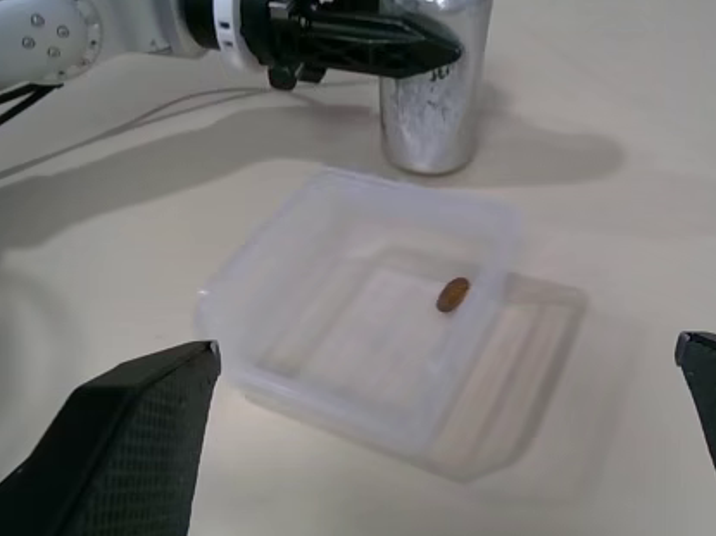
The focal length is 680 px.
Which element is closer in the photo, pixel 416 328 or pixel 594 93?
pixel 416 328

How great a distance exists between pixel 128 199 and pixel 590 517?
300 millimetres

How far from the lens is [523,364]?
283 mm

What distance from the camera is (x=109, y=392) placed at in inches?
3.02

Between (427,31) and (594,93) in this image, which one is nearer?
(427,31)

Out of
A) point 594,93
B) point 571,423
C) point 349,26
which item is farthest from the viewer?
point 594,93

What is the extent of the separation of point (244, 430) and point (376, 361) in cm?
6.1

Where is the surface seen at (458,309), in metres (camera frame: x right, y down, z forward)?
(0.045, 0.019, 0.308)

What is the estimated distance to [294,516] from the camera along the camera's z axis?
0.24 meters

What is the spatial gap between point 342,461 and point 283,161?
20.9 centimetres

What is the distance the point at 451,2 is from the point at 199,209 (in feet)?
0.56

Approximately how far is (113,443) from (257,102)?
0.42 meters

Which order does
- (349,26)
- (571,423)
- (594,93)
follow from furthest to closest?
(594,93) > (349,26) > (571,423)

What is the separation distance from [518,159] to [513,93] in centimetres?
7.6

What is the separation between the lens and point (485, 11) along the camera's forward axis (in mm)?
338

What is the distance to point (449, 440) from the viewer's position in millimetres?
259

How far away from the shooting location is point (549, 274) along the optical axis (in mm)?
320

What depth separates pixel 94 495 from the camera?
6.4cm

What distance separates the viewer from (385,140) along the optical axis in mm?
392

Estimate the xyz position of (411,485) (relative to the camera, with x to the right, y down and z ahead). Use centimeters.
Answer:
(2.0, 8.0, 24.9)

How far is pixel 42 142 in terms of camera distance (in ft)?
1.50

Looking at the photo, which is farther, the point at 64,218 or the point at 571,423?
the point at 64,218

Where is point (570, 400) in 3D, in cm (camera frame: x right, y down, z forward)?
(8.5, 5.3, 26.8)
